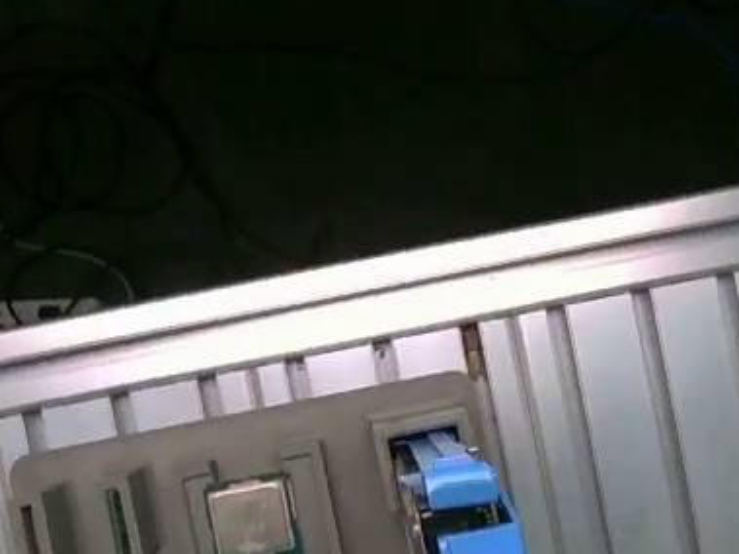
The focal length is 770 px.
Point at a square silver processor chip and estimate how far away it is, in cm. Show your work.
Position in the image: (252, 512)
Opposite edges: (213, 528), (292, 513)
Size in the image = √((292 − 213)² + (528 − 513)²) = 80 px
Physical size ≈ 3.4 cm
Distance from the camera = focal length × physical size ÷ size in the image = 770 × 3.4 ÷ 80 = 32.7 cm
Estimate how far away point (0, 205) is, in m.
1.178
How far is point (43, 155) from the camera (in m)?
1.179
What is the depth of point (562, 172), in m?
1.191
